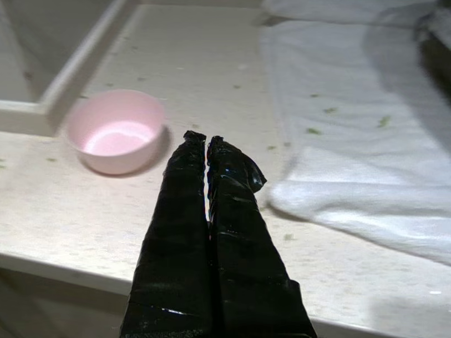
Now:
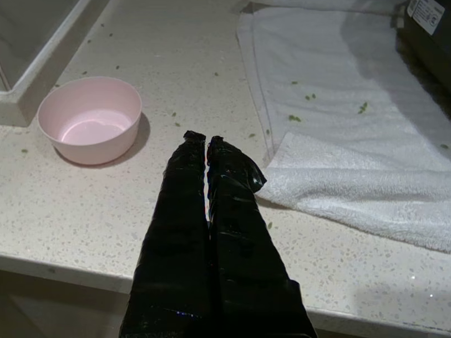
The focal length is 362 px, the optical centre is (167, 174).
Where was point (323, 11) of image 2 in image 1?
[344, 24]
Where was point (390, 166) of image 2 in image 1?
[409, 181]
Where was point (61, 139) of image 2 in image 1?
[86, 149]
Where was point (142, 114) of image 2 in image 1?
[164, 126]
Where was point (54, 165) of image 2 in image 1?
[78, 174]
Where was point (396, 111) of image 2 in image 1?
[416, 126]
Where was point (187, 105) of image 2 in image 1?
[208, 117]
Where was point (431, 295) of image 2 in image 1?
[450, 311]
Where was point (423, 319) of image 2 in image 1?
[441, 335]
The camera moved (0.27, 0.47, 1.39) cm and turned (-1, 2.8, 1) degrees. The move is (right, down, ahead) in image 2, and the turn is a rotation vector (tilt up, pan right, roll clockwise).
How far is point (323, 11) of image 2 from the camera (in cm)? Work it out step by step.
Same point in image 1: (344, 24)
Lens distortion: small
With the camera's turn undone = (344, 24) rotated by (1, -2.8, -1) degrees = (321, 17)
Disparity in y = 17 - 11 = 6 px, too small to triangulate
Depth by eye ≈ 58.9 cm
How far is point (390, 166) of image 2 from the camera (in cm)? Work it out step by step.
Same point in image 1: (409, 181)
Lens distortion: small
With the camera's turn undone = (409, 181) rotated by (1, -2.8, -1) degrees = (384, 171)
Disparity in x = 384 - 390 = -6 px, too small to triangulate
Depth by eye ≈ 37.0 cm
